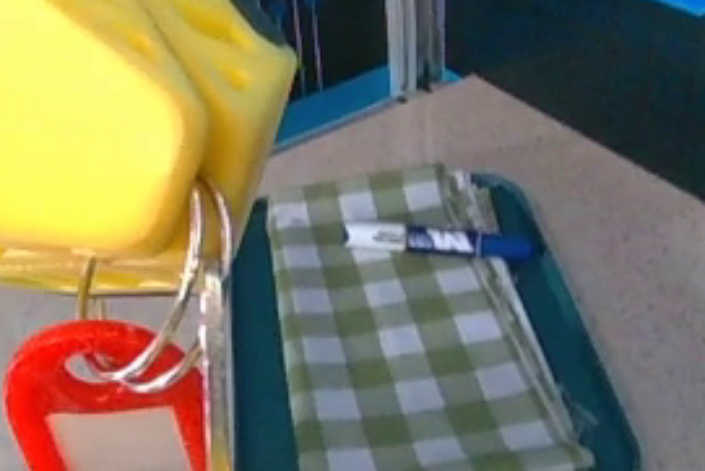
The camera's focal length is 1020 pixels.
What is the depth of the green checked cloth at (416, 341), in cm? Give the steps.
Physical size: about 15.5 cm
Opposite edges: (287, 359), (529, 327)
Apparent size = sqrt((529 - 287)^2 + (359 - 327)^2) = 244 px
Depth = focal length * physical size / apparent size = 1020 * 15.5 / 244 = 64.8 cm
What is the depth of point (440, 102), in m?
0.907
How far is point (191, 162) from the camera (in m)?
0.097
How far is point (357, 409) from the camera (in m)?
0.605
